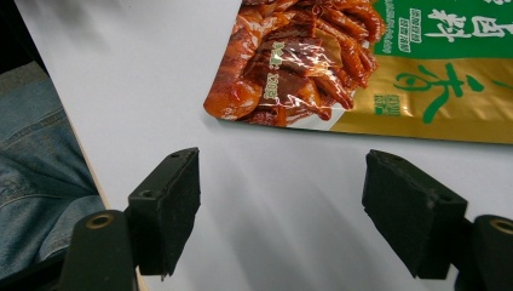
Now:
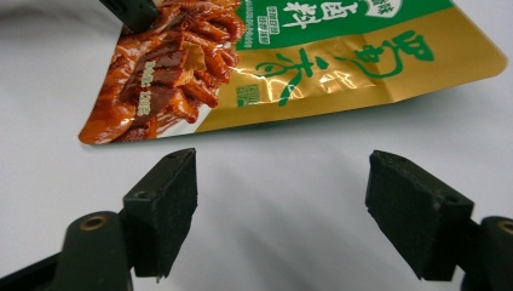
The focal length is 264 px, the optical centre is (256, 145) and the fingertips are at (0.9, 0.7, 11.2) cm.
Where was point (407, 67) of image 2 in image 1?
out of view
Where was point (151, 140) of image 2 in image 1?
[281, 128]
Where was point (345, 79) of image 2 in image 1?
[504, 107]
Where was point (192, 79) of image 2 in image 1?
[327, 73]
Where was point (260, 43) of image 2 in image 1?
[400, 49]
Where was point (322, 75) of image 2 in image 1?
[475, 98]
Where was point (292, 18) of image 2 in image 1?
[436, 28]
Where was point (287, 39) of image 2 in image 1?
[430, 50]
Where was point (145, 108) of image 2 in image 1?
[272, 92]
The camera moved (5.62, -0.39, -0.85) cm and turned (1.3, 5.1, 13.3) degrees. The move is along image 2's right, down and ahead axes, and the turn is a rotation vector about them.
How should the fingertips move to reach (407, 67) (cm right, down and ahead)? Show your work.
Same point in image 1: out of view, so can't triangulate
Depth ~ 15.1 cm
Right of the camera = (x - centre x) * depth / focal length = (407 - 256) * 15.1 / 264 = 8.6 cm
Down from the camera = (y - centre y) * depth / focal length = (67 - 145) * 15.1 / 264 = -4.5 cm
Offset = (right, down, depth) - fingertips = (8.6, -4.5, 15.1) - (0.9, 0.7, 11.2) = (7.7, -5.2, 3.9) cm
Between the fingers? no
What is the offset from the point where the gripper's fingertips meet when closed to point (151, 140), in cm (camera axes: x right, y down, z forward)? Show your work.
Same point in image 1: (281, 128)
Lens distortion: small
Without the rotation = (281, 128) rotated by (-1.3, -5.1, -13.3) degrees = (254, 131)
Disparity in x = 254 - 151 = 103 px
Pixels from centre = 254 - 256 = -2 px
Depth = (focal length * move right - pixels from centre * move ahead) / disparity = (264 * 5.62 - (-2) * (-0.85)) / 103 = (1483.68 - 1.7) / 103 = 1481.98 / 103 = 14.4 cm
Right of the camera = (x - centre x) * depth / focal length = (151 - 256) * 14.4 / 264 = -5.7 cm
Down from the camera = (y - centre y) * depth / focal length = (140 - 145) * 14.4 / 264 = -0.3 cm
Offset = (right, down, depth) - fingertips = (-5.7, -0.3, 14.4) - (0.9, 0.7, 11.2) = (-6.6, -1.0, 3.2) cm
Between the fingers? no
